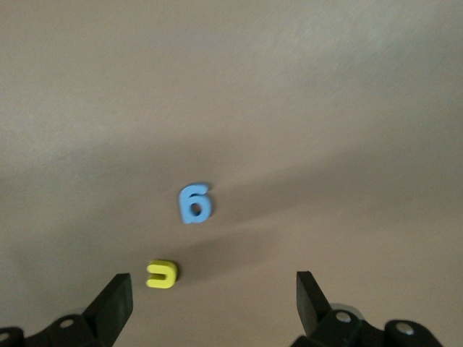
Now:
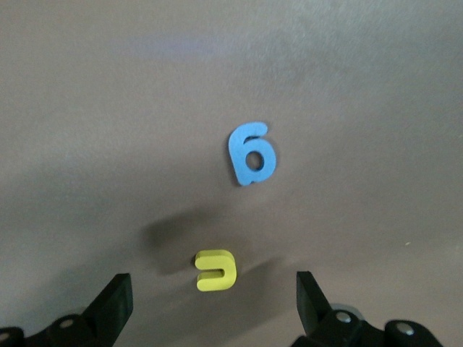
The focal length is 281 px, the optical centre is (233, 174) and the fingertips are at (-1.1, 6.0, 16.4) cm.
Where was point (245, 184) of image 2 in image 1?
[187, 223]
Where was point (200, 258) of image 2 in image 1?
[151, 265]
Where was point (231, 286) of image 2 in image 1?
[170, 287]
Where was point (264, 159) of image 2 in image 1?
[202, 208]
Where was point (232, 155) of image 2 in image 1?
[180, 204]
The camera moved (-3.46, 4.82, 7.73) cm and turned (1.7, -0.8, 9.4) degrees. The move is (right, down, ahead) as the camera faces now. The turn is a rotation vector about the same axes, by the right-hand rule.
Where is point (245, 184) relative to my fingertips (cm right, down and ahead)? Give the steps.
Same point in image 1: (187, 223)
Lens distortion: small
With the camera's turn undone = (187, 223) rotated by (-1.7, 0.8, -9.4) degrees = (200, 238)
Disparity in y = 238 - 184 = 54 px
Pixels from centre = 238 - 174 = 64 px
Depth = (focal length · move down - pixels from centre · move ahead) / disparity = (281 · 4.82 - 64 · 7.73) / 54 = (1354.42 - 494.72) / 54 = 859.7 / 54 = 15.9 cm
Right of the camera = (x - centre x) · depth / focal length = (245 - 233) · 15.9 / 281 = 0.7 cm
Down from the camera = (y - centre y) · depth / focal length = (184 - 174) · 15.9 / 281 = 0.6 cm
From the fingertips = (right, down, depth) - fingertips = (0.7, 0.6, 15.9) - (-1.1, 6.0, 16.4) = (1.8, -5.4, -0.5) cm
If I closed now, would that point be between the fingertips? no
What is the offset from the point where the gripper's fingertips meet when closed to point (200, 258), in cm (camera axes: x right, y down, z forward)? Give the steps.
Same point in image 1: (151, 265)
Lens distortion: small
With the camera's turn undone = (151, 265) rotated by (-1.7, 0.8, -9.4) degrees = (171, 286)
Disparity in x = 171 - 200 = -29 px
Pixels from centre = 171 - 233 = -62 px
Depth = (focal length · move right - pixels from centre · move ahead) / disparity = (281 · (-3.46) - (-62) · 7.73) / (-29) = (-972.26 - (-479.26)) / (-29) = -493 / (-29) = 17.0 cm
Right of the camera = (x - centre x) · depth / focal length = (200 - 233) · 17.0 / 281 = -2.0 cm
Down from the camera = (y - centre y) · depth / focal length = (258 - 174) · 17.0 / 281 = 5.1 cm
From the fingertips = (right, down, depth) - fingertips = (-2.0, 5.1, 17.0) - (-1.1, 6.0, 16.4) = (-0.9, -0.9, 0.6) cm
If I closed now, would that point be between the fingertips? maybe
